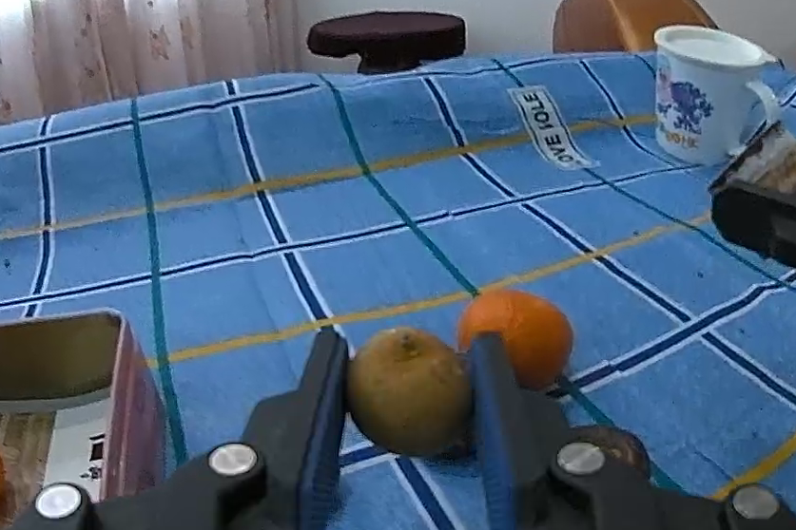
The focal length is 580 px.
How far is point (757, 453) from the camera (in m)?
0.178
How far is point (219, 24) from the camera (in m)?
1.981
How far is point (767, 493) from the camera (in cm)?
6.3
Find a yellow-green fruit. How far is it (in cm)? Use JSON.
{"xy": [405, 387], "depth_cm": 10.3}
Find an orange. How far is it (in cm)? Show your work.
Location: (537, 331)
Edges: (468, 304), (567, 361)
Apparent size = √((567 − 468)² + (361 − 304)²) = 114 px
True size ≈ 4.6 cm
Distance = focal length × true size / apparent size = 580 × 4.6 / 114 = 23.4 cm
